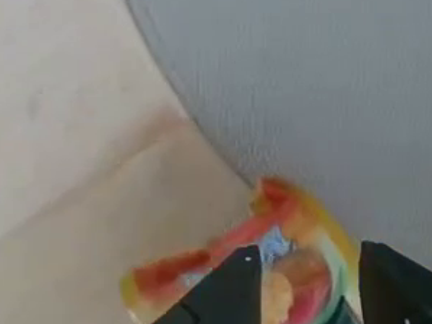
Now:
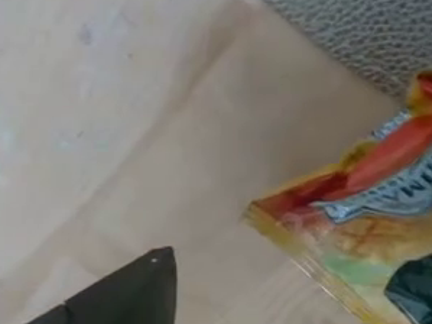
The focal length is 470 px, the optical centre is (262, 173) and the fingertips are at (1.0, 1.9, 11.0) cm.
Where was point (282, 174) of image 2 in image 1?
[154, 253]
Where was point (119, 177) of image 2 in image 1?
[9, 239]
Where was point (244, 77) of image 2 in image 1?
[158, 168]
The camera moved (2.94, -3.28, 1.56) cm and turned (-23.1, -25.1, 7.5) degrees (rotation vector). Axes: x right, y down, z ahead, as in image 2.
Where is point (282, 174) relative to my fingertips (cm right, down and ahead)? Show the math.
Same point in image 1: (154, 253)
Lens distortion: small
With the camera's turn undone = (154, 253) rotated by (23.1, 25.1, -7.5) degrees = (364, 58)
Shift in y = 58 - 174 = -116 px
Pixels from centre = 58 - 173 = -115 px
Depth = (focal length * move down - pixels from centre * move ahead) / shift = (470 * (-3.28) - (-115) * 1.56) / (-116) = (-1541.6 - (-179.4)) / (-116) = -1362.2 / (-116) = 11.7 cm
Right of the camera = (x - centre x) * depth / focal length = (282 - 262) * 11.7 / 470 = 0.5 cm
Down from the camera = (y - centre y) * depth / focal length = (174 - 173) * 11.7 / 470 = 0.0 cm
From the fingertips = (right, down, depth) - fingertips = (0.5, 0.0, 11.7) - (1.0, 1.9, 11.0) = (-0.5, -1.9, 0.7) cm
Between the fingers? maybe
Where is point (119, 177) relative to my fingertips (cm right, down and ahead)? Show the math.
Same point in image 1: (9, 239)
Lens distortion: small
With the camera's turn undone = (9, 239) rotated by (23.1, 25.1, -7.5) degrees = (233, 64)
Shift in x = 233 - 119 = 114 px
Pixels from centre = 233 - 262 = -29 px
Depth = (focal length * move right - pixels from centre * move ahead) / shift = (470 * 2.94 - (-29) * 1.56) / 114 = (1381.8 - (-45.24)) / 114 = 1427.04 / 114 = 12.5 cm
Right of the camera = (x - centre x) * depth / focal length = (119 - 262) * 12.5 / 470 = -3.8 cm
Down from the camera = (y - centre y) * depth / focal length = (177 - 173) * 12.5 / 470 = 0.1 cm
From the fingertips = (right, down, depth) - fingertips = (-3.8, 0.1, 12.5) - (1.0, 1.9, 11.0) = (-4.8, -1.8, 1.5) cm
Between the fingers? no
